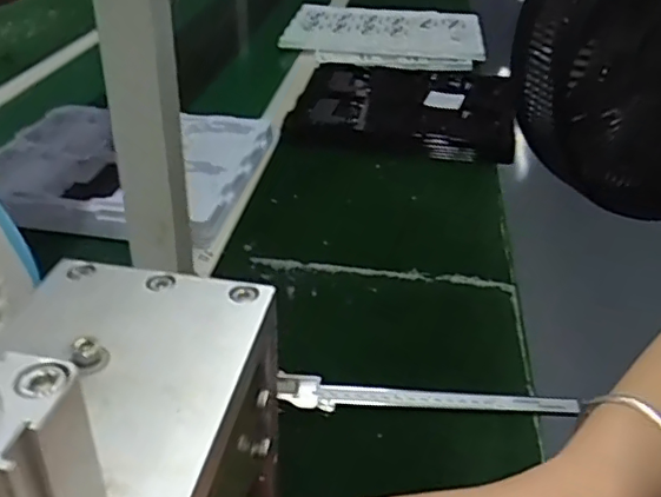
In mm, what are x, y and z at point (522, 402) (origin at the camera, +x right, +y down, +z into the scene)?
(148, 118, 517)

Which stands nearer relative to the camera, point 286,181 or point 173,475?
point 173,475

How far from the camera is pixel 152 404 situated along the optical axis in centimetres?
18.3

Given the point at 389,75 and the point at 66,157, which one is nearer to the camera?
the point at 66,157

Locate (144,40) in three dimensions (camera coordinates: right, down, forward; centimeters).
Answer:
(-12.7, -14.2, 44.3)

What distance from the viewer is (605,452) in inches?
9.88

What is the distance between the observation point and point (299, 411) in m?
0.491

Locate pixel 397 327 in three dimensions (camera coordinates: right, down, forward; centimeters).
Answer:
(6.0, 7.0, 59.1)

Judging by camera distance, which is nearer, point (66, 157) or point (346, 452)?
point (346, 452)

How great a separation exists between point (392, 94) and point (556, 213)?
0.415 meters

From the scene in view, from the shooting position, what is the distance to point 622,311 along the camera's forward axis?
0.683 metres

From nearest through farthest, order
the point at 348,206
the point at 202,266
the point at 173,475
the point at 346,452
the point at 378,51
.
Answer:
1. the point at 173,475
2. the point at 346,452
3. the point at 202,266
4. the point at 348,206
5. the point at 378,51

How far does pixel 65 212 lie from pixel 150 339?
0.525 metres

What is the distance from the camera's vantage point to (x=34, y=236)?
70.8cm

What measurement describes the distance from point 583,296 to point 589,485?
0.484m

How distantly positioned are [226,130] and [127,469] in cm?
74.0

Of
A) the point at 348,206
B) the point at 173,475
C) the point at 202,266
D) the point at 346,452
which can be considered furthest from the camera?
the point at 348,206

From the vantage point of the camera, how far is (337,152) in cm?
84.6

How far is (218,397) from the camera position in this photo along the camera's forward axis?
184 mm

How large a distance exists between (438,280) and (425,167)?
250mm

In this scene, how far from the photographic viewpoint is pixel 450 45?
49.27 inches

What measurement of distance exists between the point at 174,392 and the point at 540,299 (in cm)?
57.7

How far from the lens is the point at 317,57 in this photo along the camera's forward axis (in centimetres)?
117.7
